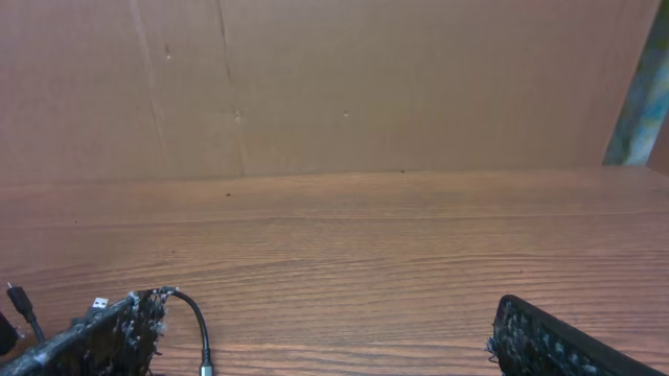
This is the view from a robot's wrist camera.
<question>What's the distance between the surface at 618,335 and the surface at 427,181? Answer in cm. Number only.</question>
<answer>34.1</answer>
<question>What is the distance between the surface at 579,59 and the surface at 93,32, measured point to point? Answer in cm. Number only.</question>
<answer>79.3</answer>
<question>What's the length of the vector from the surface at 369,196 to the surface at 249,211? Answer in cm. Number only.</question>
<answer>19.1</answer>
